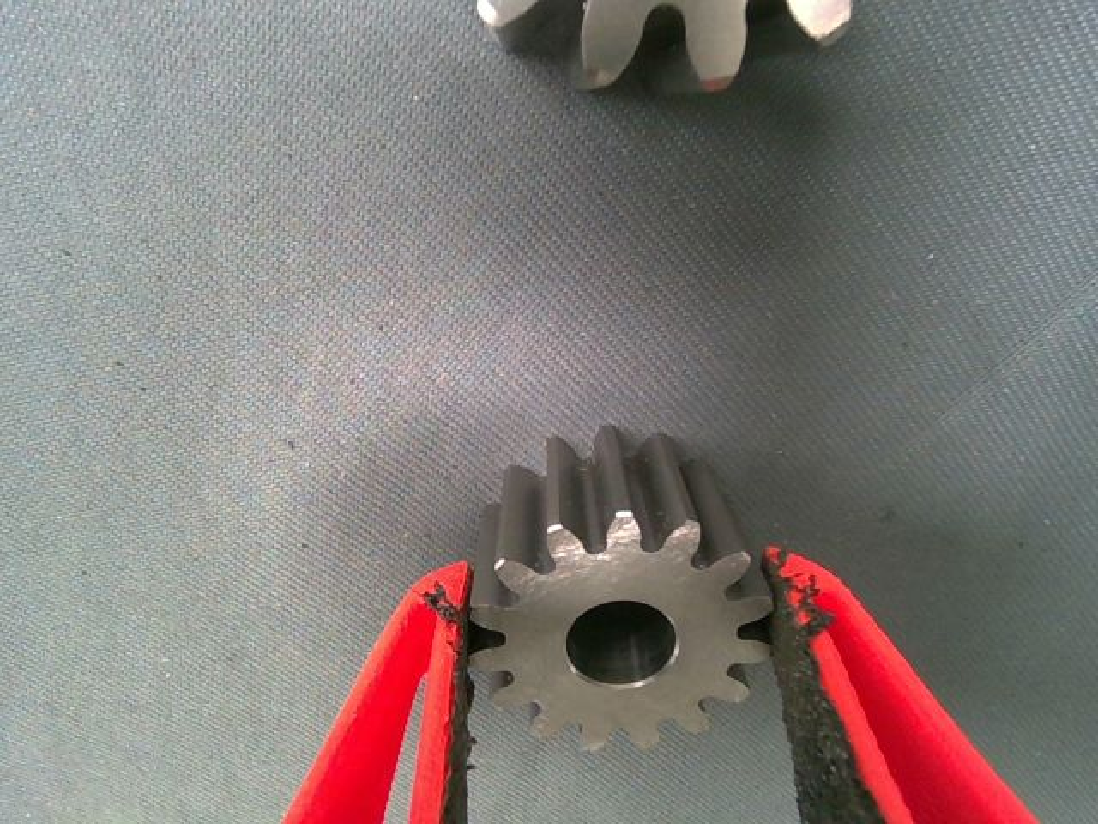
Planning a pinch grasp: is the larger gear at [615, 587] narrower than the 2.1 inches finger gap? Reply YES or NO.
YES
